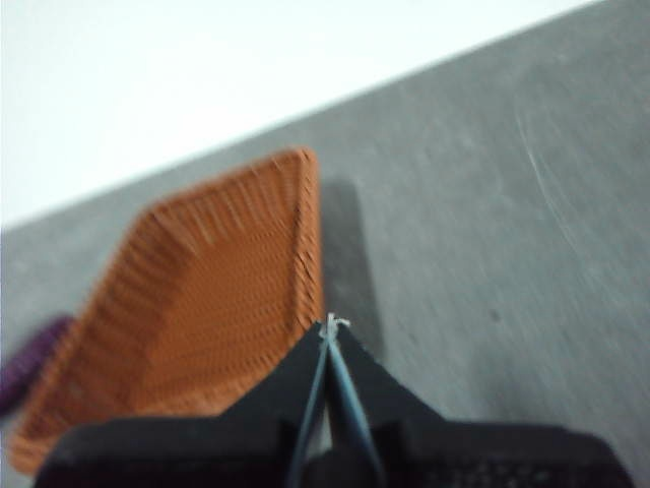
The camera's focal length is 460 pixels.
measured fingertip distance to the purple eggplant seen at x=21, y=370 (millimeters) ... 384
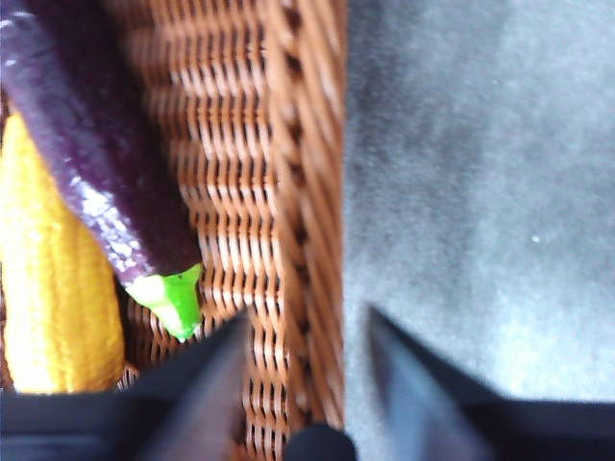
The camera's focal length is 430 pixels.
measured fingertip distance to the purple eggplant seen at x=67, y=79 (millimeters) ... 114
